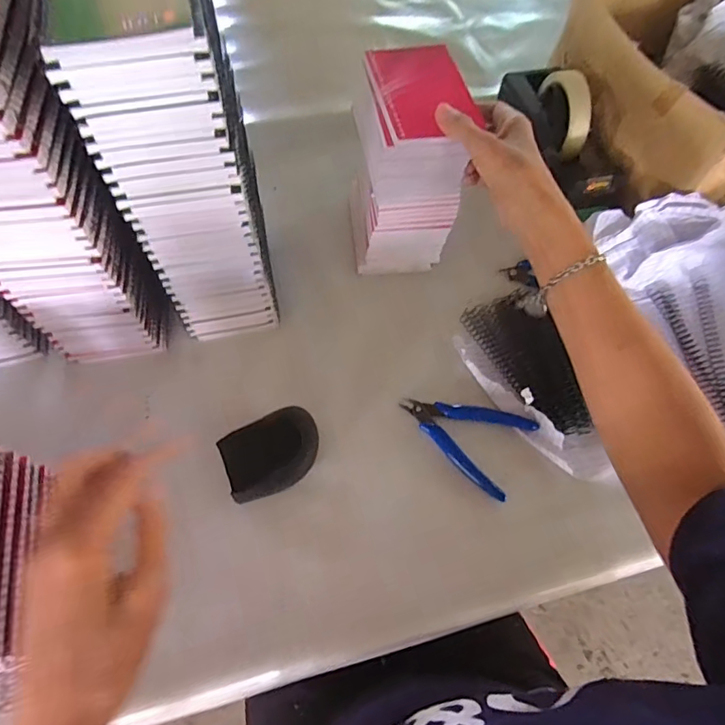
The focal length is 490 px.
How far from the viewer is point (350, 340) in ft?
1.637

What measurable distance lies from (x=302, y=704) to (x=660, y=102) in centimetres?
67.8

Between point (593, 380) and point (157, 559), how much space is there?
1.016 ft

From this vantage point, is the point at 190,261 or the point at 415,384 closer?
the point at 190,261

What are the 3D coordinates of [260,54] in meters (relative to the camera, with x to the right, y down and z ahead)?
(-0.161, -0.487, 0.768)

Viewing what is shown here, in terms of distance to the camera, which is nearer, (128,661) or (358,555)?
(128,661)

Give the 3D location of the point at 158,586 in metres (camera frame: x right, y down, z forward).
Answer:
(-0.108, 0.118, 0.257)

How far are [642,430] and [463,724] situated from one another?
0.739 ft

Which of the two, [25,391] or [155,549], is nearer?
[155,549]

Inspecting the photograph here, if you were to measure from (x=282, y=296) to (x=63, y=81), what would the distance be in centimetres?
27.5

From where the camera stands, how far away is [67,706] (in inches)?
8.55

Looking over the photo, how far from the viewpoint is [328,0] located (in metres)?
0.810

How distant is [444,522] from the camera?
0.415m

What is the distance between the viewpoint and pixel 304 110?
0.716 meters

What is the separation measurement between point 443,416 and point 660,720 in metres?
0.267

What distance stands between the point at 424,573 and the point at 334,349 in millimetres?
225

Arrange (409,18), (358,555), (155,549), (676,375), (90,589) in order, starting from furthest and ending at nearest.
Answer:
(409,18) → (358,555) → (676,375) → (155,549) → (90,589)

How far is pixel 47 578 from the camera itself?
0.230 meters

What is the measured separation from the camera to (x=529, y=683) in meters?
0.485

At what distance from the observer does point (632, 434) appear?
0.340 metres

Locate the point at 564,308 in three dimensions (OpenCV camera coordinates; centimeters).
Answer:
(15.0, -4.0, 35.9)

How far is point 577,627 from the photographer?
1071 millimetres

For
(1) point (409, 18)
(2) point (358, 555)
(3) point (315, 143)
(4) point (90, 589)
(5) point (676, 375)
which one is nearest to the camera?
(4) point (90, 589)
